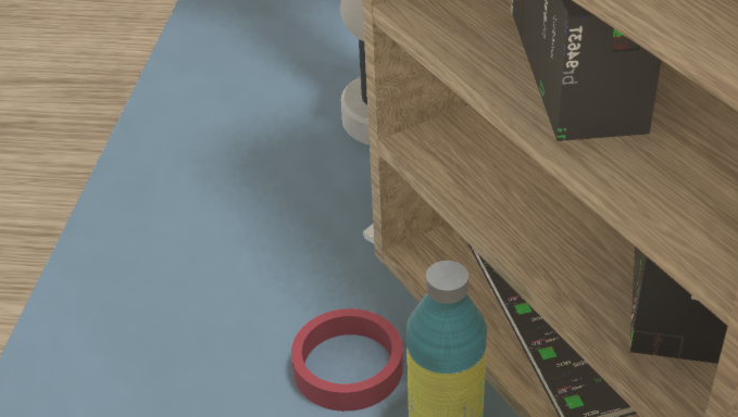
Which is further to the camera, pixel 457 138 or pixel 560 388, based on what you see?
pixel 457 138

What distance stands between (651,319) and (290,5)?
81.1cm

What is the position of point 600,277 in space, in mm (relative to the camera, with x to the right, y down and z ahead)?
(170, 51, 795)

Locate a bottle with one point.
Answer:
(446,366)

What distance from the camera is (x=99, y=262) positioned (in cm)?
104.3

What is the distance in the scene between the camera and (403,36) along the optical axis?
81.7 cm

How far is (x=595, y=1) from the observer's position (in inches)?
23.51

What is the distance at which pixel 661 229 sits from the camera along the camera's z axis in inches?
25.11

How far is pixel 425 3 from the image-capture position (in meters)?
0.845

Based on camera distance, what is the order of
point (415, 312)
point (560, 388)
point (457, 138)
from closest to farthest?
point (415, 312), point (560, 388), point (457, 138)

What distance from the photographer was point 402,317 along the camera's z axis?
972 mm

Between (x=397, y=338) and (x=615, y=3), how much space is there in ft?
1.376

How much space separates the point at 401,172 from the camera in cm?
91.2

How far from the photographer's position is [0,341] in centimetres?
204.4

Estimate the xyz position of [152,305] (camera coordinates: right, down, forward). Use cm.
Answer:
(-19.7, 8.9, 99.6)

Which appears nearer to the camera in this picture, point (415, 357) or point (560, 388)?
point (415, 357)

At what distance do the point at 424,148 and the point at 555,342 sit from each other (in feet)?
0.648

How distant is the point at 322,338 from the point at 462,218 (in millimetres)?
185
